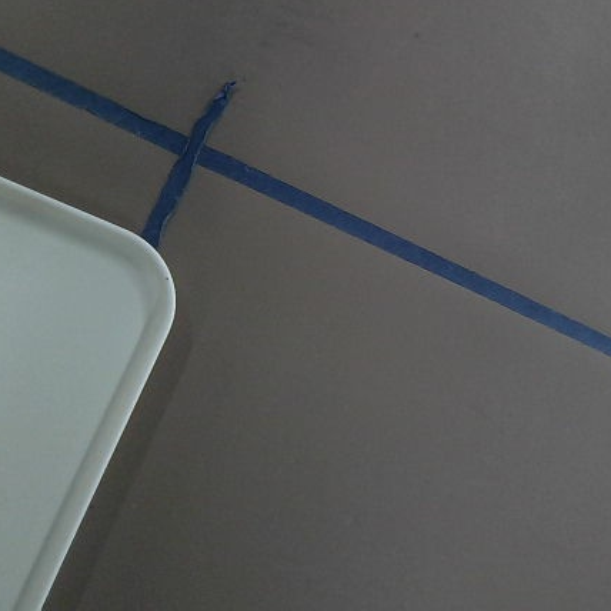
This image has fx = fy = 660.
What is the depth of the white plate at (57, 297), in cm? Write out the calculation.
Physical size ≈ 15.7 cm
Opposite edges: (56, 202), (56, 571)
Size in the image = 571 - 202 = 369 px
Depth = focal length · physical size / size in the image = 660 · 15.7 / 369 = 28.1 cm
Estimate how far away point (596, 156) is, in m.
0.388
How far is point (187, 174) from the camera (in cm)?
31.3
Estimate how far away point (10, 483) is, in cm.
27.7
